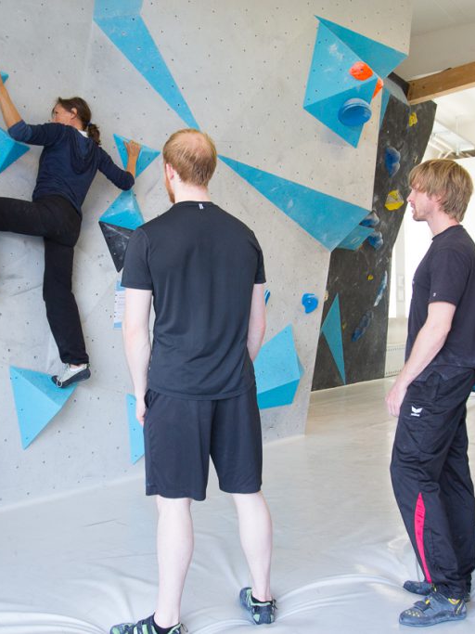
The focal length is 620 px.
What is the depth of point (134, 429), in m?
3.340
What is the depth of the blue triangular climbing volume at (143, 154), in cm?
326.8
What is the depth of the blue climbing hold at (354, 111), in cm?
407.8
